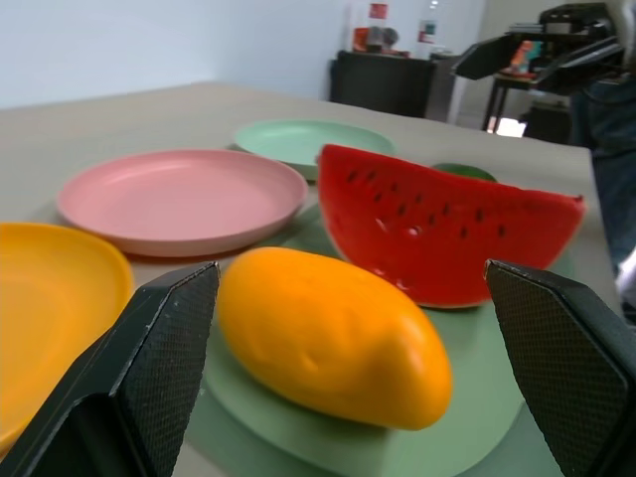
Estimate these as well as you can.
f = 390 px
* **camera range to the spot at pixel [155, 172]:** 390 mm
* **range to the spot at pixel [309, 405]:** 139 mm
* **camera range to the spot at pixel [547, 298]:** 75 mm
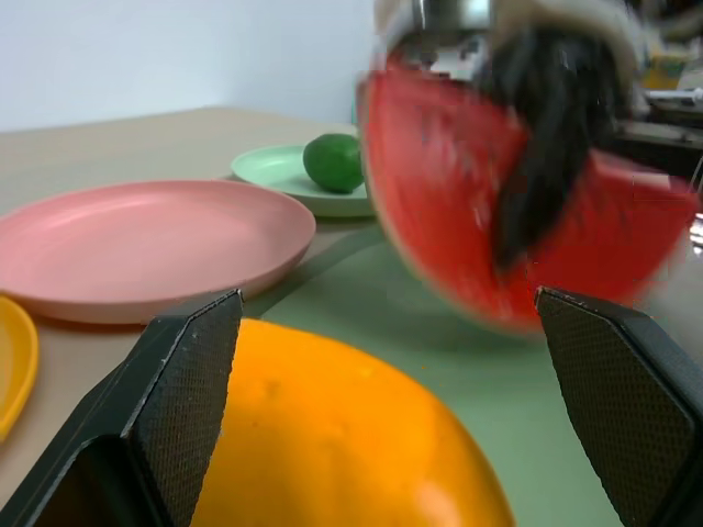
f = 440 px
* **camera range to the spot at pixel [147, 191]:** 365 mm
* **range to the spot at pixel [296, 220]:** 319 mm
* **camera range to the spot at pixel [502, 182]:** 169 mm
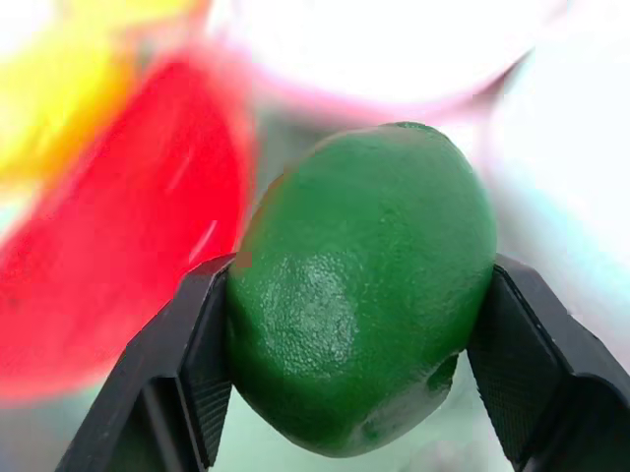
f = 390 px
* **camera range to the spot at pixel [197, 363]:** 62 mm
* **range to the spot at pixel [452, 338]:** 72 mm
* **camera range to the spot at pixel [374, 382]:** 66 mm
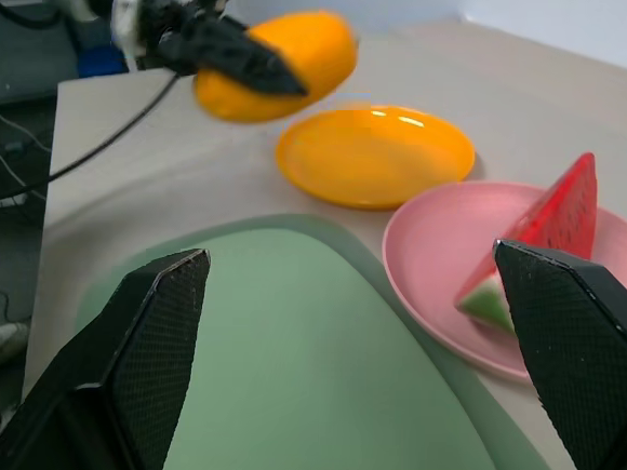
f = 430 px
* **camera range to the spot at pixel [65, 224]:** 378 mm
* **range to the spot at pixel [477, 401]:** 230 mm
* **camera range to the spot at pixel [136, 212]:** 385 mm
